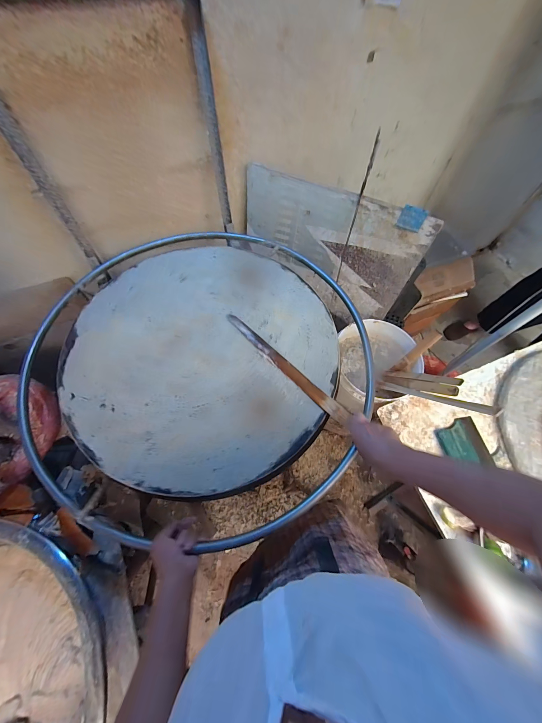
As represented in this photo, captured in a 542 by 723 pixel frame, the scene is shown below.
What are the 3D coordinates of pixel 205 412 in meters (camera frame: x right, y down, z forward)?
(-0.141, 0.109, 0.566)

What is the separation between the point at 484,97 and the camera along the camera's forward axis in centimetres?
97.7

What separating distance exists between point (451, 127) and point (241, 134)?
0.883 metres

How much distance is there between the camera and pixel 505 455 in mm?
717

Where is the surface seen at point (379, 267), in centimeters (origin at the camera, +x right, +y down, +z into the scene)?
(36.4, -31.6, 89.2)

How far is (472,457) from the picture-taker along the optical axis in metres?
0.698

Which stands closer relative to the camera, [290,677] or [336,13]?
[290,677]

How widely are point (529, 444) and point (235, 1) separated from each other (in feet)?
4.154

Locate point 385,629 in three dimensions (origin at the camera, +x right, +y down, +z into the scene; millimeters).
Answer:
(90, 211, 209)

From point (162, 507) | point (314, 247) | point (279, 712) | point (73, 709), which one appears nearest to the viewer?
point (279, 712)

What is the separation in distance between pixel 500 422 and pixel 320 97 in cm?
106.8

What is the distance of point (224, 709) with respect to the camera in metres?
0.206

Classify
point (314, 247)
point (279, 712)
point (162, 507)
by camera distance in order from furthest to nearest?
point (162, 507), point (314, 247), point (279, 712)

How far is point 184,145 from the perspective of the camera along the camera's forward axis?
742mm

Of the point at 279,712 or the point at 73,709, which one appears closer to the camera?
the point at 279,712

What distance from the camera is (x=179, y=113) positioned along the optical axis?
679 mm

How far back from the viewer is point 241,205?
3.071 feet

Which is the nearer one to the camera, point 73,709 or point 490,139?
point 73,709

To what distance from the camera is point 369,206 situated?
2.511 feet

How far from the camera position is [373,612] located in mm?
219

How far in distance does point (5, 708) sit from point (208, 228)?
4.082ft

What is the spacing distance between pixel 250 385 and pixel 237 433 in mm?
107

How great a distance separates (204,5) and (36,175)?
51.1 centimetres
